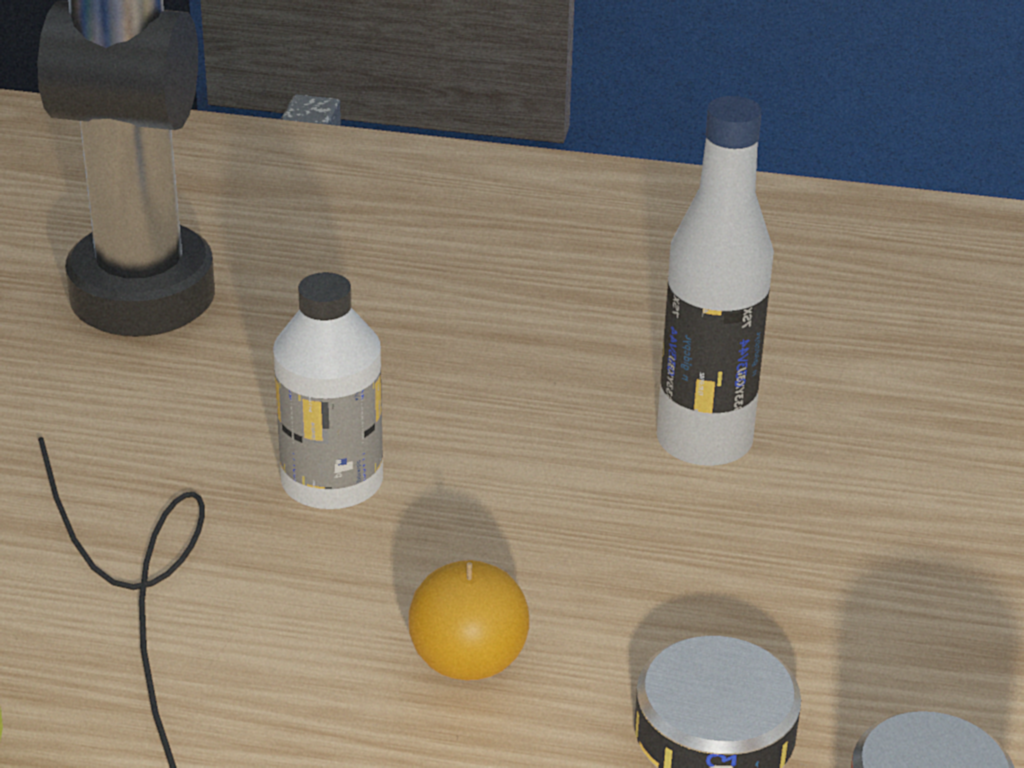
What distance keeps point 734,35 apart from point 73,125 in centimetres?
193.9

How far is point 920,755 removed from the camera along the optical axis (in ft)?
3.23

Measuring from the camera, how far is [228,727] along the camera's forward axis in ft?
3.75

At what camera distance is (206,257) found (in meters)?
1.44

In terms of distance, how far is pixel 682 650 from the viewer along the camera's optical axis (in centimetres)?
114.6

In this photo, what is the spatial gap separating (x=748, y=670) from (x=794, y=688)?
0.085 feet

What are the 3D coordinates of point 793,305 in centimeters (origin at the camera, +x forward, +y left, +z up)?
(146.6, -19.0, 5.3)

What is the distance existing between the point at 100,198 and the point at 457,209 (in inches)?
11.07

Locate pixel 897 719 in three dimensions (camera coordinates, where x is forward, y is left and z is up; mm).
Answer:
(1004, -178, -155)

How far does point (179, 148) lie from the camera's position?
5.301 ft

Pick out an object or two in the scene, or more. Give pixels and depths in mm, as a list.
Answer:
- bottle (717, 299): 1254 mm

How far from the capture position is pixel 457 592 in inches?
45.02

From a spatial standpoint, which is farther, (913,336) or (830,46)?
(830,46)

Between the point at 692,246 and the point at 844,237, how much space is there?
31.8 cm

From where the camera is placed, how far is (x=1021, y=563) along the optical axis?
1.26 metres

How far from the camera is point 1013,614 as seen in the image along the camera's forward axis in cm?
122.5

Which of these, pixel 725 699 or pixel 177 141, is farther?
pixel 177 141

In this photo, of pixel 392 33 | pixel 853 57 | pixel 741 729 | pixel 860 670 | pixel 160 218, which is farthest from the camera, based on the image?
pixel 853 57
